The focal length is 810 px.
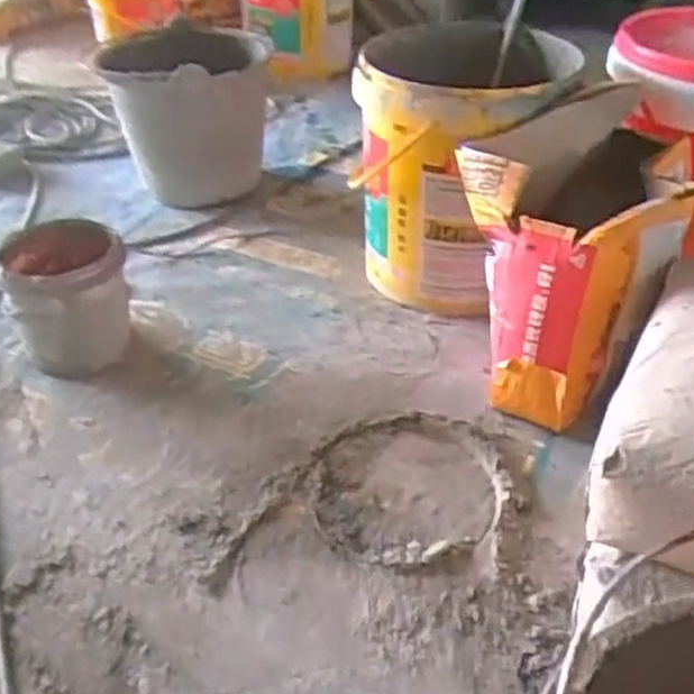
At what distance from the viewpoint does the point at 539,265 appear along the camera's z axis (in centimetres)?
87.1

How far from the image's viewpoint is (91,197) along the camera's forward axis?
1.406 m

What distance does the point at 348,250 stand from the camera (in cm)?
127.4

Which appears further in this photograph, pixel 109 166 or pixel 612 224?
pixel 109 166

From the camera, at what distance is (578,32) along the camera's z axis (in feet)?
6.780

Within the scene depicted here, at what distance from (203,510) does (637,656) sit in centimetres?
49.3

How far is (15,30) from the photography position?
2056 mm

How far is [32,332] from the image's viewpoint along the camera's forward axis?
3.310ft

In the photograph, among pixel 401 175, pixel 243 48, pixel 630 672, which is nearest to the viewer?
pixel 630 672

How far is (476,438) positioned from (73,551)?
462 mm

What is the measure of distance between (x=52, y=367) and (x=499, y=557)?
0.600 metres

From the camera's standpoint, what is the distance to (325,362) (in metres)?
1.081

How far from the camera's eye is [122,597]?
2.605ft

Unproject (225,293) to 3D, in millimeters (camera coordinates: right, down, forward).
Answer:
(-180, -79, 1194)

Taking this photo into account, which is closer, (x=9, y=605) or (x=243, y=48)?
(x=9, y=605)

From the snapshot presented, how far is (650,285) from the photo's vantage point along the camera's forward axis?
897 millimetres

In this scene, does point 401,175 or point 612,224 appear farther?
point 401,175

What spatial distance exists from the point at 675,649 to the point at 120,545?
554mm

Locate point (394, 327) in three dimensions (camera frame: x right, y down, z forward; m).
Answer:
(0.067, -0.027, 1.128)

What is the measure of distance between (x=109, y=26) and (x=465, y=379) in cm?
129.0

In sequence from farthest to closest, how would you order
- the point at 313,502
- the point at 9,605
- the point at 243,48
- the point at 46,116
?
the point at 46,116
the point at 243,48
the point at 313,502
the point at 9,605

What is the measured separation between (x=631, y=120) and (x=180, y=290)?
66.6 cm

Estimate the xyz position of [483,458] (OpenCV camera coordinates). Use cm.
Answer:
(15.6, 12.8, 92.4)
